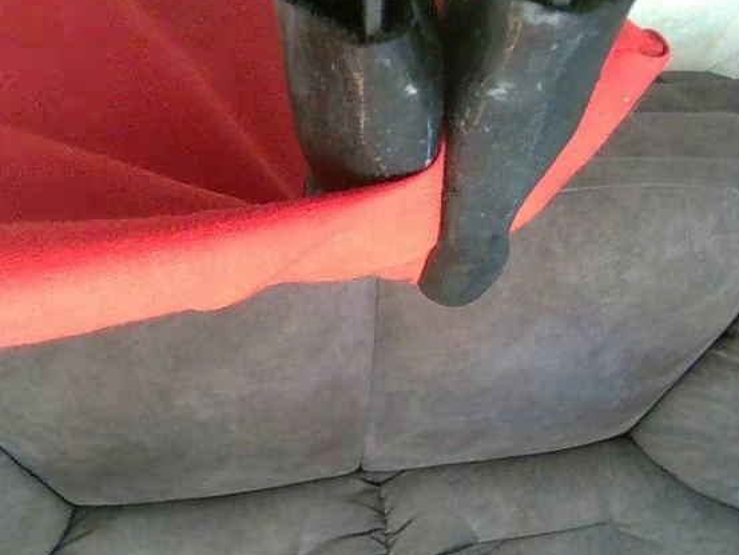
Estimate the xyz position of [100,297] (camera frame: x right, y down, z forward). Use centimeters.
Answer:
(-3.4, 0.3, 6.6)

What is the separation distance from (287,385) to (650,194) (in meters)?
0.458

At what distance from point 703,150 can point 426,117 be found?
670mm

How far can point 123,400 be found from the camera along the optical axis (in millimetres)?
583

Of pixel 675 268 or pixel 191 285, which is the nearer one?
pixel 191 285

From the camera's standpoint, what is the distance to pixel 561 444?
87.8 cm

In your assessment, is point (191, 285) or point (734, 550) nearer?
point (191, 285)

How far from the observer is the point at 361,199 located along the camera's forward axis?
6.4cm

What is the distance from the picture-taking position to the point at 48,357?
53.0 cm

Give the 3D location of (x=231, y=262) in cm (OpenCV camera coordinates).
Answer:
(-1.7, -0.2, 6.6)

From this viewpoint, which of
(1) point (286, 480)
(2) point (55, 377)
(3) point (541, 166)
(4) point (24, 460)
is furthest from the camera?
(1) point (286, 480)

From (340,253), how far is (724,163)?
66.6 cm

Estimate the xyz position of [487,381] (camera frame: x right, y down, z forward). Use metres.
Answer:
(0.150, 0.135, 0.674)

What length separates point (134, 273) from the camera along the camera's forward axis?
6.4cm

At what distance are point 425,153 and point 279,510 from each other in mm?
887

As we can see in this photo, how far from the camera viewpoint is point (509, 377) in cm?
67.0

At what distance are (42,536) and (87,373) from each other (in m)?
0.399

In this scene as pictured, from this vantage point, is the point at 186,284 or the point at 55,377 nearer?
the point at 186,284

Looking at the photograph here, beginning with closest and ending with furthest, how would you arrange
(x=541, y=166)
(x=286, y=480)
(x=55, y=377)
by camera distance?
(x=541, y=166) < (x=55, y=377) < (x=286, y=480)

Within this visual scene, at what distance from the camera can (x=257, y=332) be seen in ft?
1.836

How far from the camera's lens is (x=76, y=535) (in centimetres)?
80.3

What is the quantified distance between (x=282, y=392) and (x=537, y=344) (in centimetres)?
31.0

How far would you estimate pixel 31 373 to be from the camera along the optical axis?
1.772 feet
